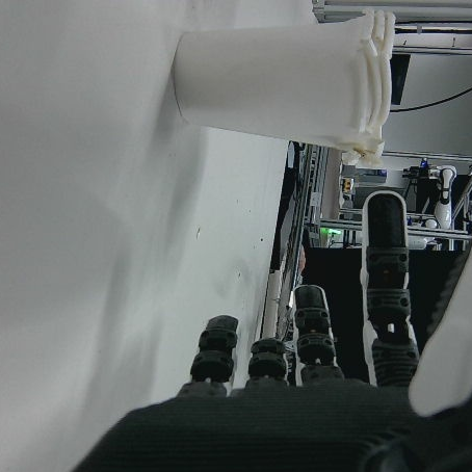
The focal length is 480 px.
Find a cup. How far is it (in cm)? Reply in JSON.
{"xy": [277, 84], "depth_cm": 23.8}
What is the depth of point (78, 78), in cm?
16.6
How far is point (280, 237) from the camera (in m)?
0.739
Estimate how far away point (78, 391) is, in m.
0.188
